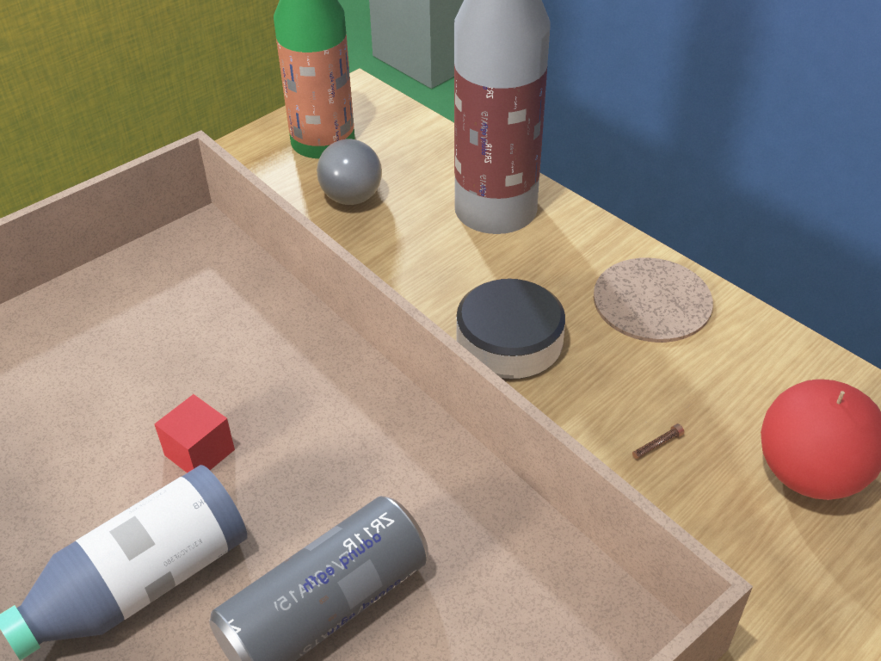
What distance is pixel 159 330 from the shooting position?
0.84m

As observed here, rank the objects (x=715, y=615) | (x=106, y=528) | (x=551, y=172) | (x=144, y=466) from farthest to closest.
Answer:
1. (x=551, y=172)
2. (x=144, y=466)
3. (x=106, y=528)
4. (x=715, y=615)

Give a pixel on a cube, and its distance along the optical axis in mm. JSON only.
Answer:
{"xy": [194, 435], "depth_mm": 714}

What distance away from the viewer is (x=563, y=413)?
775mm

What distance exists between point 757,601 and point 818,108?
54.3cm

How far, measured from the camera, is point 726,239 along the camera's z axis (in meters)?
1.18

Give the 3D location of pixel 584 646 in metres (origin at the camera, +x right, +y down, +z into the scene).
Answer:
(0.089, 0.196, 0.639)

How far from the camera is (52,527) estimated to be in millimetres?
705

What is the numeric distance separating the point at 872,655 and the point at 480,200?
471 mm

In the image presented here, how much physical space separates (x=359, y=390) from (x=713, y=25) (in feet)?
1.81

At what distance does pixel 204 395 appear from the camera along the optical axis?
2.582ft

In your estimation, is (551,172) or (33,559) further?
(551,172)

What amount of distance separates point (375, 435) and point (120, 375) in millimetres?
211

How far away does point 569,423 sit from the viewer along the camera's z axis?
2.520 ft

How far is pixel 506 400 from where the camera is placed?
0.69 meters

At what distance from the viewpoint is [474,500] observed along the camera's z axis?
2.351ft

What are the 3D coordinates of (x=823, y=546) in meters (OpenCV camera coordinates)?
(0.257, 0.145, 0.691)

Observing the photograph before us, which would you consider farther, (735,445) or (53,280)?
(53,280)
